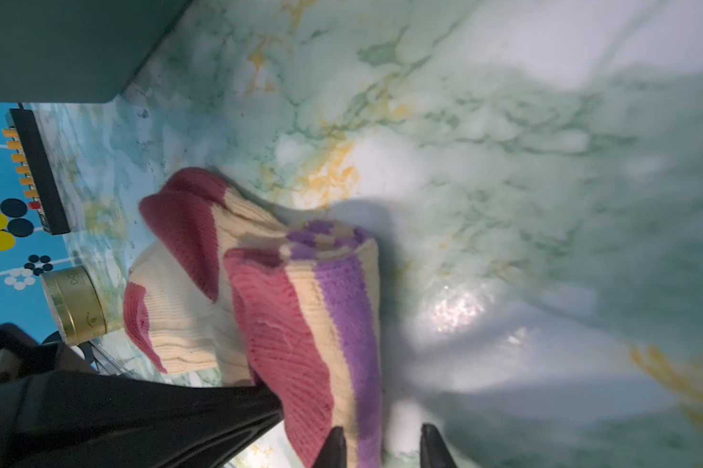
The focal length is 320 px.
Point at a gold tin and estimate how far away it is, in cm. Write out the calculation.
Position in the image: (70, 291)
Edges: (62, 270), (87, 340)
Size in pixels = √((87 − 62)² + (340 − 270)²) = 74 px
Physical size ≈ 9.4 cm
Depth = focal length × physical size / size in pixels = 320 × 9.4 / 74 = 40.6 cm
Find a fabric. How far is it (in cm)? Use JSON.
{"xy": [309, 287], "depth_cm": 8.4}
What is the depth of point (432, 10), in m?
0.072
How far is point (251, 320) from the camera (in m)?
0.117
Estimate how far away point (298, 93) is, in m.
0.103
